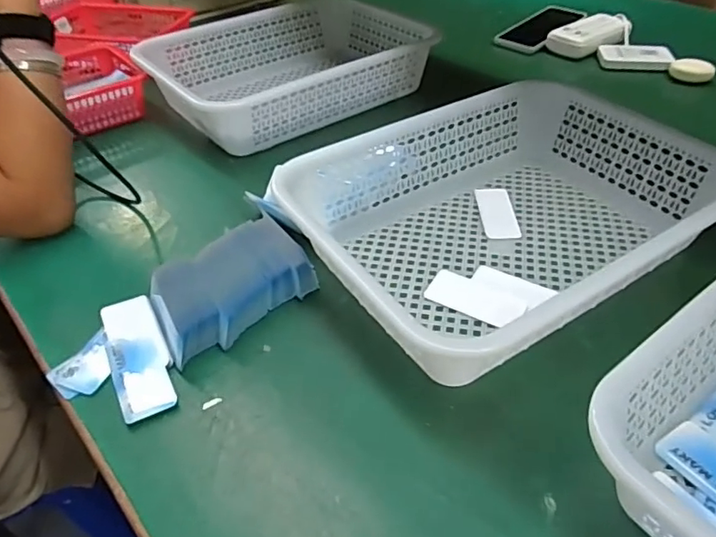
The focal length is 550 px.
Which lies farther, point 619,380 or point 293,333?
point 293,333

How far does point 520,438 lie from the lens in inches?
14.38

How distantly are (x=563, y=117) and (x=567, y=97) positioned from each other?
2.1 centimetres

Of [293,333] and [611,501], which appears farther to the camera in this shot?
[293,333]

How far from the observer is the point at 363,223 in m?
0.541

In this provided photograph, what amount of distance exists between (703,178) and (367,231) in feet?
1.038

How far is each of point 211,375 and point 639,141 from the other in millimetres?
460

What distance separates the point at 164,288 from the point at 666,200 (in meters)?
0.473

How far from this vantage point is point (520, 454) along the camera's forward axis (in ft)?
1.173

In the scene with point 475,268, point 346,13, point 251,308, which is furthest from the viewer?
point 346,13

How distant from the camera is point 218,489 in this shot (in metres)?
0.346

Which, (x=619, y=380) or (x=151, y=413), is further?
(x=151, y=413)

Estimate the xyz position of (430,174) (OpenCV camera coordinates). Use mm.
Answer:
(77, -99, 574)

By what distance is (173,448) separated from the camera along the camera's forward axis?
0.371m

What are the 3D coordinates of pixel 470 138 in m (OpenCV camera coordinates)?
(0.121, -0.141, 0.584)

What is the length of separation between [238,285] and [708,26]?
1.198 m

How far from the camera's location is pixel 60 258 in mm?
543

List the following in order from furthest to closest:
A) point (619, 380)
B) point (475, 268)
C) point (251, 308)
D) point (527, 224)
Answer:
point (527, 224) → point (475, 268) → point (251, 308) → point (619, 380)

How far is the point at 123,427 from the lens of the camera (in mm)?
386

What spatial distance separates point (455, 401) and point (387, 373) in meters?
0.055

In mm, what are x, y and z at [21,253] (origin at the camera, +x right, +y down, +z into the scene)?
(-317, -15, 529)

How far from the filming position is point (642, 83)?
0.831 meters

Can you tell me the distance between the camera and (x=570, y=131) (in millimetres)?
595
